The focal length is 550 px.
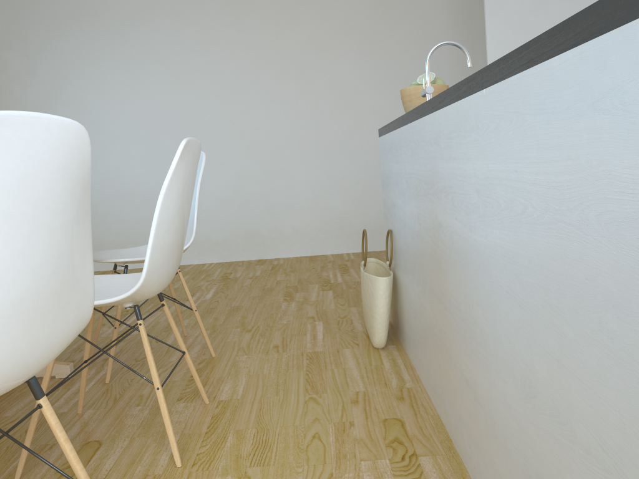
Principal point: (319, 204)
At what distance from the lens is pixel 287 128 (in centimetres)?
490

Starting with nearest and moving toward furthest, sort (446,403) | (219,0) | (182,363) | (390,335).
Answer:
(446,403)
(182,363)
(390,335)
(219,0)

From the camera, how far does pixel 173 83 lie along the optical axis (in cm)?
486

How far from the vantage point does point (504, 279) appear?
1006mm

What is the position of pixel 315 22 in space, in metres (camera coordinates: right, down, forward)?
(-0.04, -1.60, 4.84)

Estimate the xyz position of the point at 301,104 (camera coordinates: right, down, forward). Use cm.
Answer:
(-16, -89, 489)

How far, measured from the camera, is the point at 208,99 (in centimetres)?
487

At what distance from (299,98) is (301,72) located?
0.23 meters

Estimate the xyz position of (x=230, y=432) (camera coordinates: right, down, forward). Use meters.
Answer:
(-0.27, 0.69, 1.68)

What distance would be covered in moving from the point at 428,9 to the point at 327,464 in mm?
4254

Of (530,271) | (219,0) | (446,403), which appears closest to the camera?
(530,271)

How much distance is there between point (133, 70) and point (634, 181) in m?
4.84

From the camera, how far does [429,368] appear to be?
1.80 m

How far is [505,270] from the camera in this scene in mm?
1000

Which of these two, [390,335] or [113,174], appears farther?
[113,174]

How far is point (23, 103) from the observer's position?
485 centimetres

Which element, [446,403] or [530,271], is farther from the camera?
[446,403]

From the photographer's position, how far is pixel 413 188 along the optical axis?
1858 mm

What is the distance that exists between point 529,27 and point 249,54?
2367mm

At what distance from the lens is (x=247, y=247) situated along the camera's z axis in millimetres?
4963

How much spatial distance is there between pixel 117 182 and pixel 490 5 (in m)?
3.37

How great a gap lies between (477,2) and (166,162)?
10.1ft
